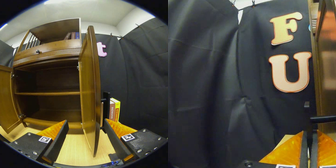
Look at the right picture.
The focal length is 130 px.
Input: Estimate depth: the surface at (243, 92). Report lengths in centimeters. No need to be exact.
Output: The depth is 96cm.
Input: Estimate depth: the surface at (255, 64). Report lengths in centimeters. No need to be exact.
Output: Estimated at 93cm.
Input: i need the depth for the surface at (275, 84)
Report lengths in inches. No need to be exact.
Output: Around 33in.
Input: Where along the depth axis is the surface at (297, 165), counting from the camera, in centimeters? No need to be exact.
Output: Roughly 7cm.
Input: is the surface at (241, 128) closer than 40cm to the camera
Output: No.
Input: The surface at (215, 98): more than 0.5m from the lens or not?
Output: Yes.
